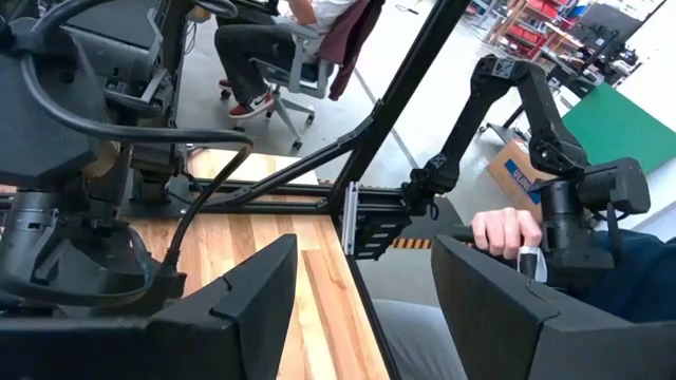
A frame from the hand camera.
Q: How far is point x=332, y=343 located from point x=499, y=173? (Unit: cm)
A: 314 cm
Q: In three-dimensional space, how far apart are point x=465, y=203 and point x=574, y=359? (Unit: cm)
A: 290 cm
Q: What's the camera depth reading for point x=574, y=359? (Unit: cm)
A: 5 cm
